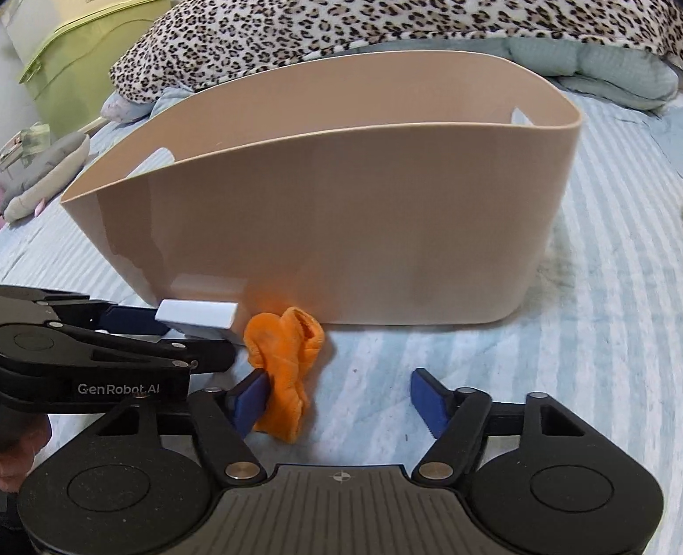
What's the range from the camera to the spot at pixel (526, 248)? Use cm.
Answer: Approximately 12.0 cm
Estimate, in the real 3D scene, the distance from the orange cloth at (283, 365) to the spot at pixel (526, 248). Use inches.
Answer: Approximately 4.4 in
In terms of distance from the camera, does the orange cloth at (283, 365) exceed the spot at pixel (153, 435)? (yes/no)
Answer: Yes
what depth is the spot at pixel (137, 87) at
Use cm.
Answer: Approximately 68.0 cm
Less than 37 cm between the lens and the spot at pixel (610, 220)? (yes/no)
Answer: Yes
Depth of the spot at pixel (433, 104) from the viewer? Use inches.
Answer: Approximately 9.7 in
